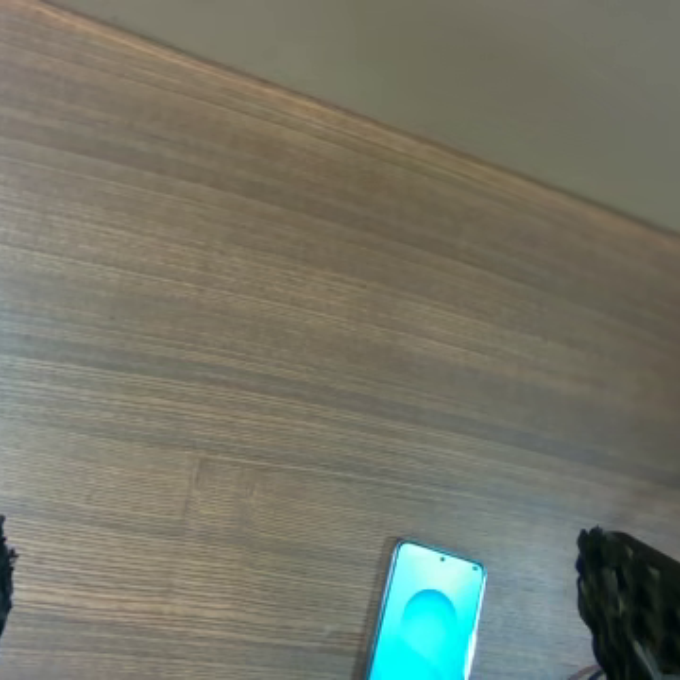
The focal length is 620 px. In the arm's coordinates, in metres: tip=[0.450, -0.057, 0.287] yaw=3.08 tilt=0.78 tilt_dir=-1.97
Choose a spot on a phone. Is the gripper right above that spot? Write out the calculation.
Phone: pixel (425, 635)
Going straight down, the gripper lands at: (151, 519)
Error right in the image ≈ 0.181 m
Error up in the image ≈ -0.073 m
Image right, in the arm's axes = (cos(yaw), sin(yaw)) = (cos(3.08), sin(3.08)) = (-0.998, 0.062)
Image up, in the arm's axes = (-sin(yaw), cos(yaw)) = (-0.062, -0.998)
Move = error right · image right + error up · image up = 0.181 · (-0.998, 0.062) + (-0.073) · (-0.062, -0.998) = (-0.176, 0.084) m
Target = tip + move = (0.450, -0.057) + (-0.176, 0.084) = (0.274, 0.027) m
Distance to move = √((-0.176)² + 0.084²) = 0.195 m
Lined up (within 0.02 m)? 0.195 ≥ 0.02, so no
